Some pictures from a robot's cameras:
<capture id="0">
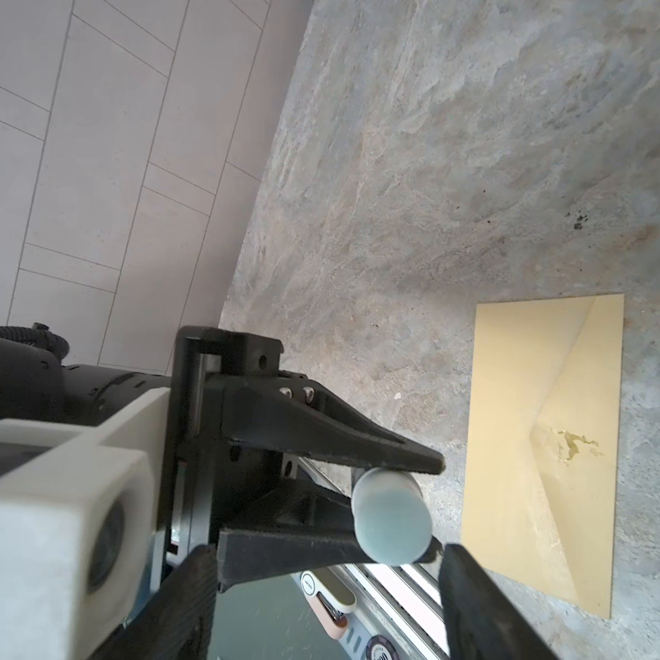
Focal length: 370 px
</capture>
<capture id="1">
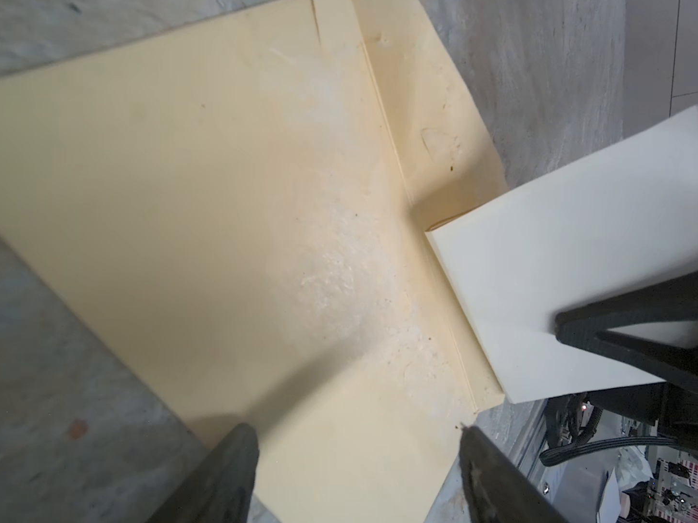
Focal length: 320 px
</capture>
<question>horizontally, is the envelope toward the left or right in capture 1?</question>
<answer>Left</answer>
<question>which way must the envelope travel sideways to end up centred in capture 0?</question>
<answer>Left</answer>
